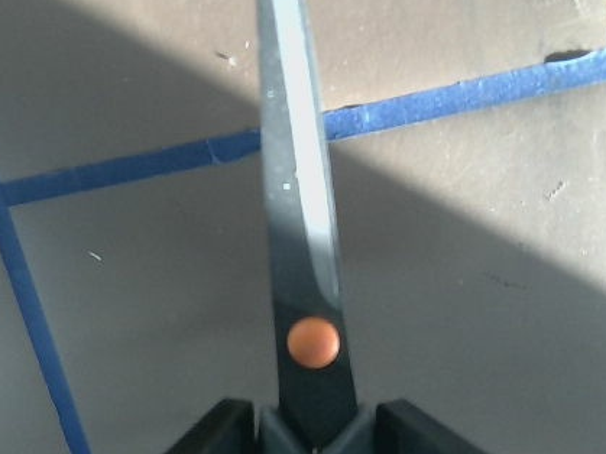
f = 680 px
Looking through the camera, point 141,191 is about 25.4 centimeters away.
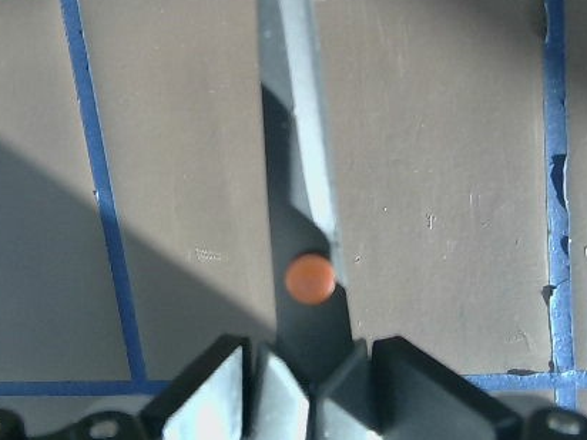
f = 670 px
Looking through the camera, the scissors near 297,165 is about 13.1 centimeters away.
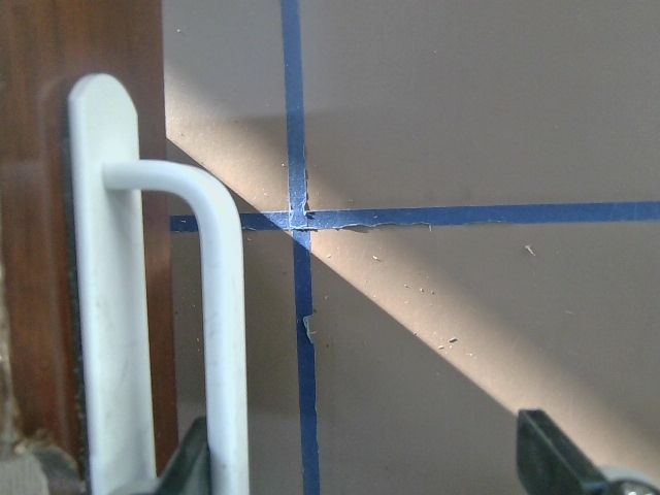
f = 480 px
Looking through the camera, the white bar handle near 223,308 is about 11.7 centimeters away.
